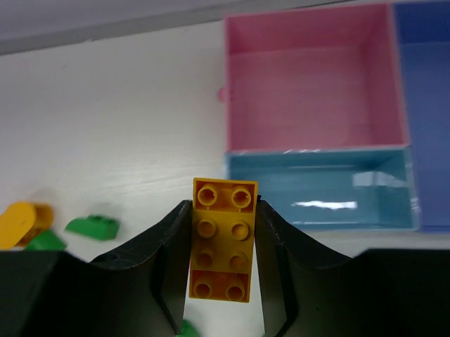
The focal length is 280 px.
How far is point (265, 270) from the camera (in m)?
0.10
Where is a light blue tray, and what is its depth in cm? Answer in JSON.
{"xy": [316, 190], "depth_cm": 31.2}
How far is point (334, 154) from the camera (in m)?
0.26
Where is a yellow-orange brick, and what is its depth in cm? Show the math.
Position in the image: (223, 239)
Edges: (218, 300), (226, 180)
Size in the image = √((226 - 218)² + (300 - 180)²) = 120 px
Real size ≈ 5.9 cm
Depth = focal length · real size / size in the image = 280 · 5.9 / 120 = 13.8 cm
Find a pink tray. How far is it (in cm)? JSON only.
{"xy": [313, 84], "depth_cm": 33.2}
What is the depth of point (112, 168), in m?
0.34
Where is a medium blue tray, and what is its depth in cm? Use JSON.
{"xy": [429, 105], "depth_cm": 31.6}
